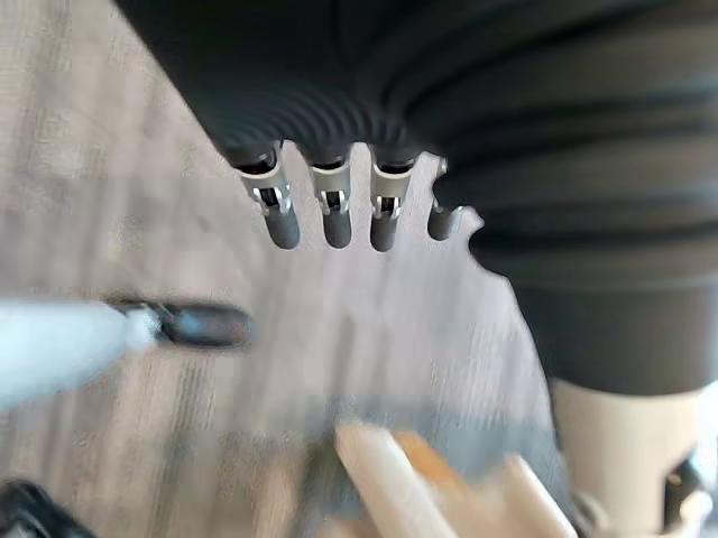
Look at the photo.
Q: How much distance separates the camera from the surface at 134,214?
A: The surface at 134,214 is at a depth of 20.6 in.
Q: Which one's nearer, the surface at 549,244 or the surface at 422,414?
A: In the depth comparison of the surface at 549,244 and the surface at 422,414, the closer one is the surface at 549,244.
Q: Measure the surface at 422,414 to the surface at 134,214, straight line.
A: The vector from the surface at 422,414 to the surface at 134,214 has a length of 23.2 in.
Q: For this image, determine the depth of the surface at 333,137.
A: Looking through the camera, the surface at 333,137 is about 3.3 in away.
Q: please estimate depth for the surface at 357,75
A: From the lens, the surface at 357,75 is about 2.5 in away.
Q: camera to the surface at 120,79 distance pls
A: The scene depth at the surface at 120,79 is 20.5 in.
